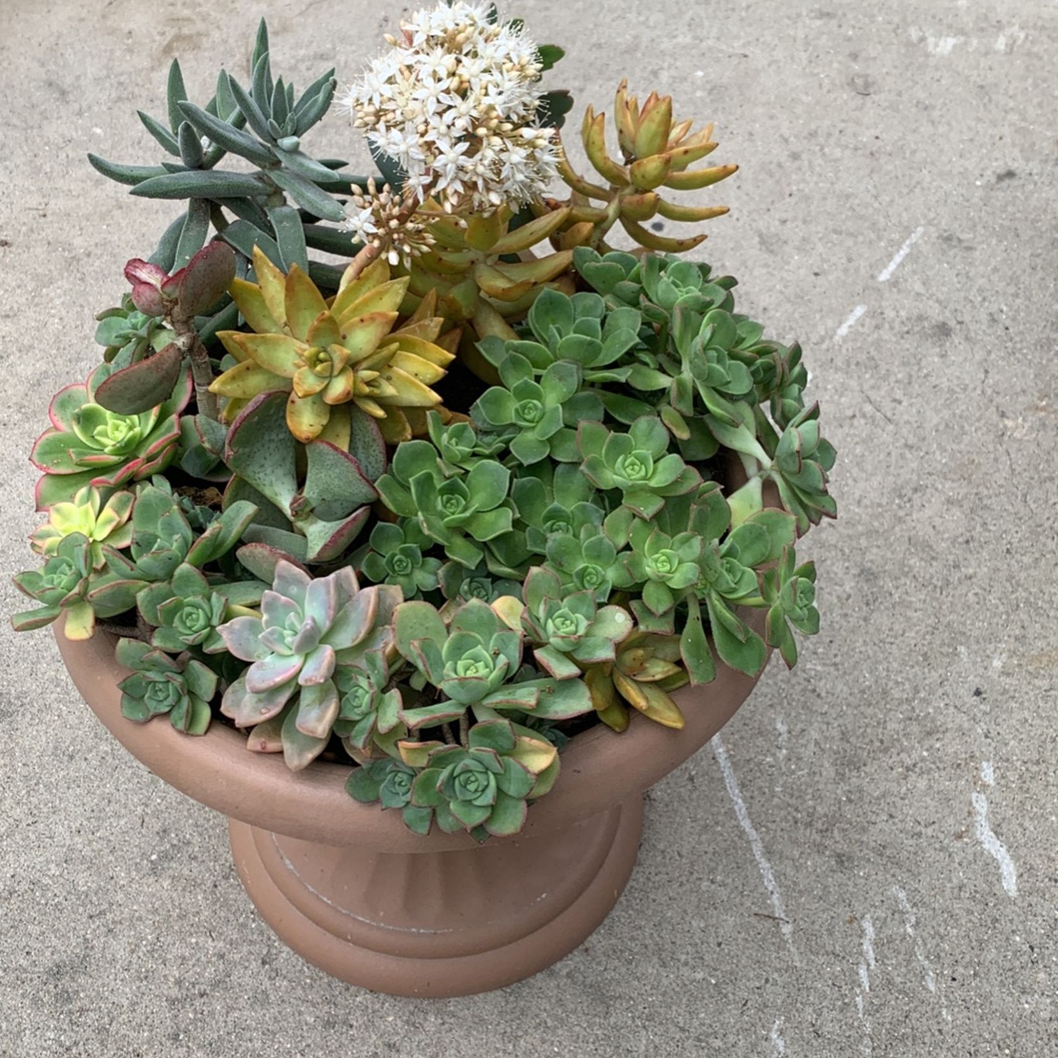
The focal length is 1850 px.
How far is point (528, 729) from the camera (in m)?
0.800
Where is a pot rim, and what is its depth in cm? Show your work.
Position in the image: (369, 824)
Opposite edges: (113, 735), (702, 745)
Apparent size = √((702 − 113)² + (745 − 735)²) = 589 px
Real size ≈ 26.2 cm
Depth = focal length × real size / apparent size = 1850 × 26.2 / 589 = 82.3 cm
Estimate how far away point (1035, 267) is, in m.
1.379
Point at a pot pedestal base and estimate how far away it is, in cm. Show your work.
Position in the image: (442, 902)
Opposite edges: (261, 913), (626, 884)
Apparent size = √((626 − 261)² + (913 − 884)²) = 366 px
Real size ≈ 20.1 cm
Depth = focal length × real size / apparent size = 1850 × 20.1 / 366 = 101.6 cm
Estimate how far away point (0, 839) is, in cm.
109.8
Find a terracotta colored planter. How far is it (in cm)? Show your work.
Position in the image: (415, 877)
Opposite edges: (101, 720), (630, 868)
Apparent size = √((630 − 101)² + (868 − 720)²) = 549 px
Real size ≈ 29.8 cm
Depth = focal length × real size / apparent size = 1850 × 29.8 / 549 = 100.4 cm
